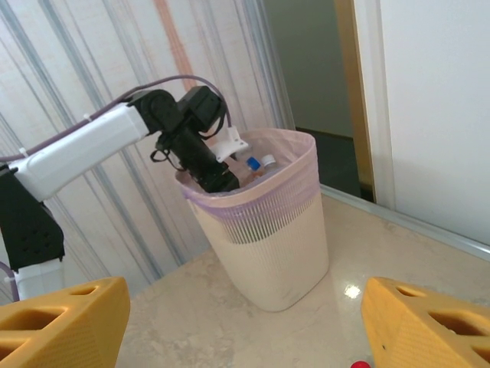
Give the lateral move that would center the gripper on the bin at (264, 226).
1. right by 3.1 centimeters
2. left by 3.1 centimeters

1

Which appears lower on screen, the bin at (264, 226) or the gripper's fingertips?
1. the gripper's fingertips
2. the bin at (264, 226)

1

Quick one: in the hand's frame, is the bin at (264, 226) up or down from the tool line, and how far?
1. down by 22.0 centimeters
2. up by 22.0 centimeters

1

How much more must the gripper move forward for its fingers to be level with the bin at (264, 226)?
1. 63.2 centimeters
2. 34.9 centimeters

2

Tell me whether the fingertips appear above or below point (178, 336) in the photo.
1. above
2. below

1

